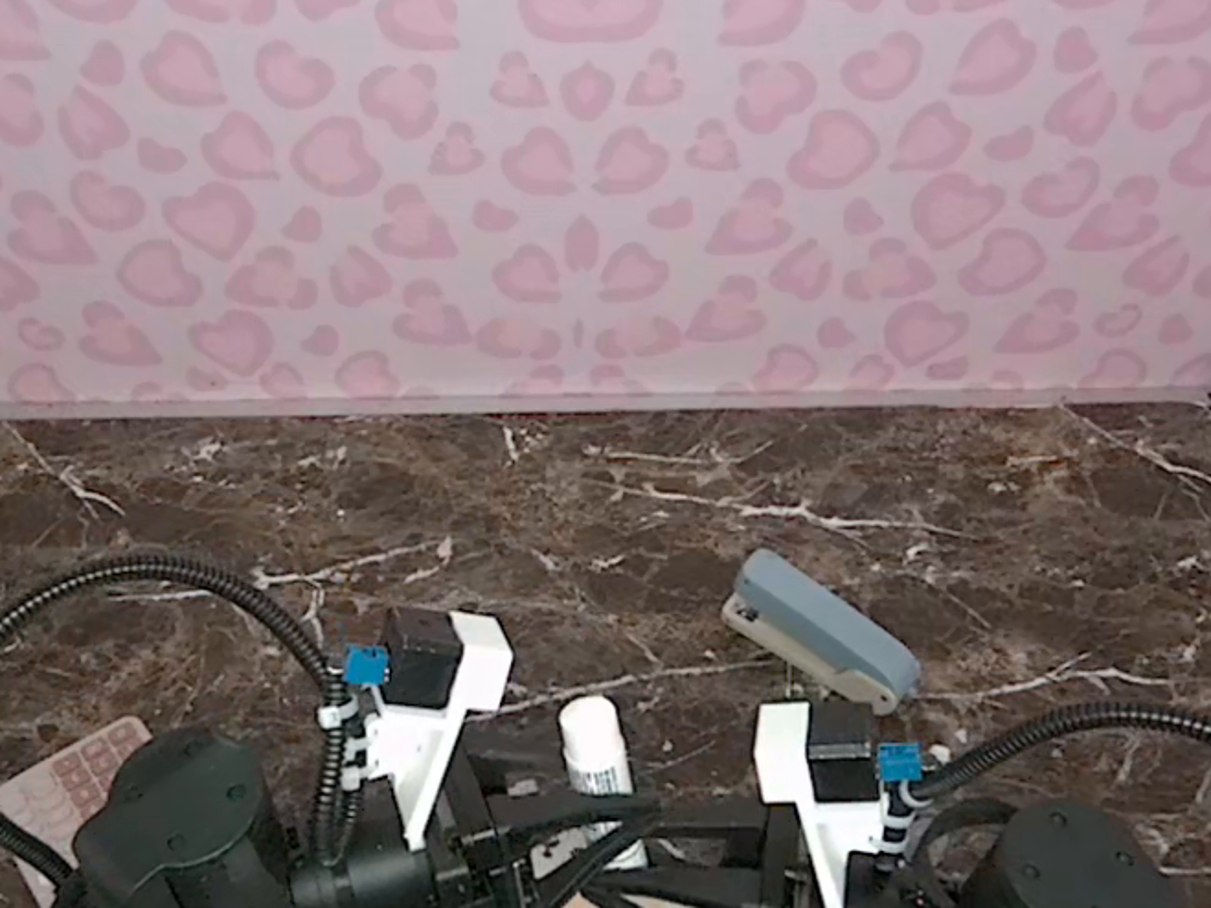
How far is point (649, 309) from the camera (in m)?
1.192
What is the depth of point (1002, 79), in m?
1.032
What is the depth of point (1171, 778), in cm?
99.1
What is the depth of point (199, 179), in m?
1.091
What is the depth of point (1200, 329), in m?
1.210
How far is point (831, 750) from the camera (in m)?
0.532
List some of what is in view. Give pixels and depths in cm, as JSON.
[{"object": "blue grey stapler", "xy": [774, 603], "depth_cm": 103.2}]
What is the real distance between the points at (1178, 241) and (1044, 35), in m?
0.248
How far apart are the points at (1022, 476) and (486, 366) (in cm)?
47.6
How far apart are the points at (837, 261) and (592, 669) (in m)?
0.408
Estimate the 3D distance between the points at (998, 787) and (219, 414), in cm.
72.5
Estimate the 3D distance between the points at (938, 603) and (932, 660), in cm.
6.0
